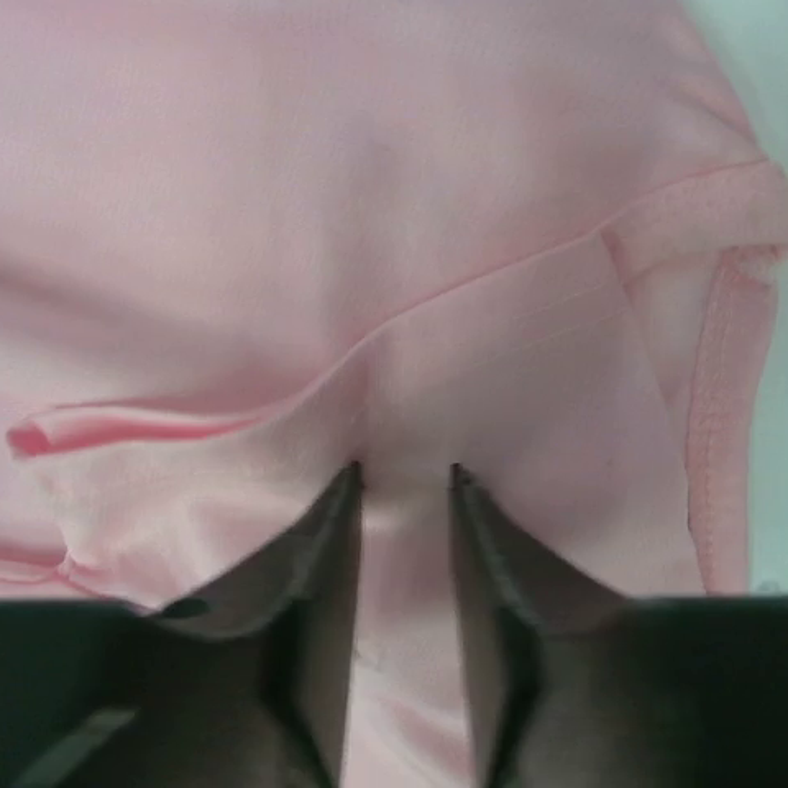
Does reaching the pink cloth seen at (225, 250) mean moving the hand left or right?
left
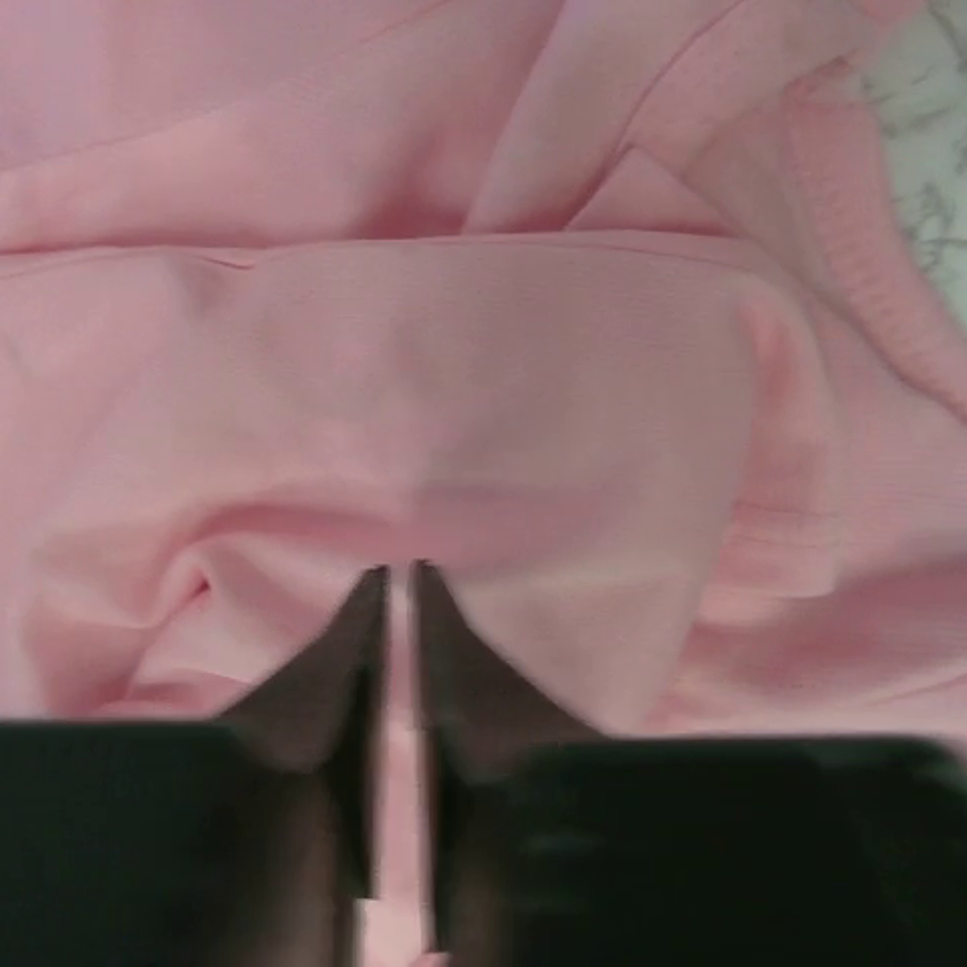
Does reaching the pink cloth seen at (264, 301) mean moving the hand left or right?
left
